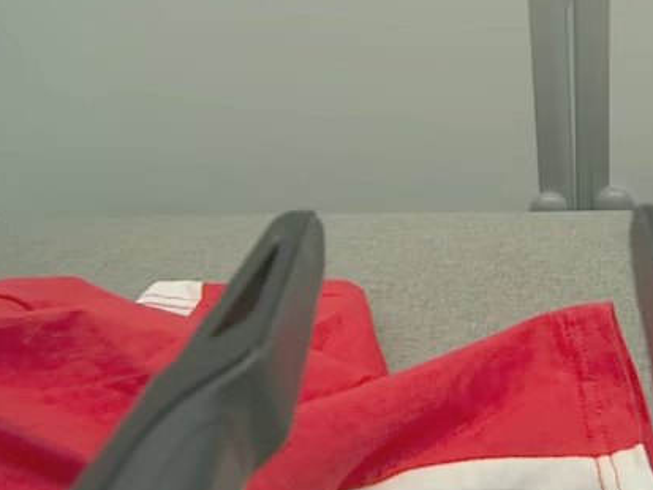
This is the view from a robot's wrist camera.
* **depth at the point at column 301, row 119:** 82.6 cm
* **true distance the point at column 223, row 169 to the point at column 312, row 468:** 64.8 cm
* **depth of the point at column 10, row 59:** 89.5 cm
* **nearer to lens (the point at column 299, row 10 / the point at column 312, row 468):** The point at column 312, row 468
* **dist the point at column 301, row 119 to the point at column 10, row 59:** 33.2 cm
* **camera range to the point at column 332, row 399:** 27.6 cm
